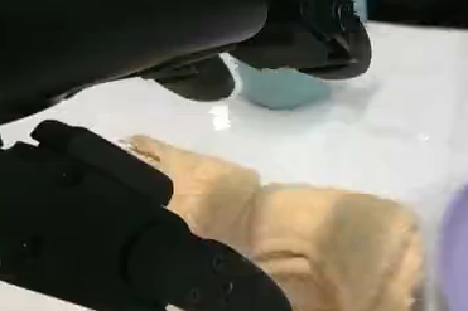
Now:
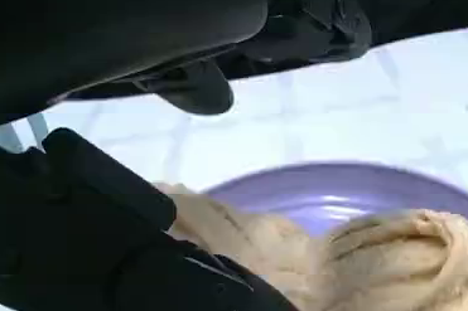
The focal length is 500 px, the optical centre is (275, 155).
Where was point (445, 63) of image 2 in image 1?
out of view
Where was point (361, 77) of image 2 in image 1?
out of view
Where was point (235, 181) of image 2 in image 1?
out of view
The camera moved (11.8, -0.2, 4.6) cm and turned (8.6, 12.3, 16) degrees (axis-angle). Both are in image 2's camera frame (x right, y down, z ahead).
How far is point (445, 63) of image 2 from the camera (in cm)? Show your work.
Match in image 1: out of view, so can't triangulate
Estimated depth ≈ 42.2 cm
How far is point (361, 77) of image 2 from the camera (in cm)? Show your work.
Match in image 1: out of view, so can't triangulate
Estimated depth ≈ 43.1 cm
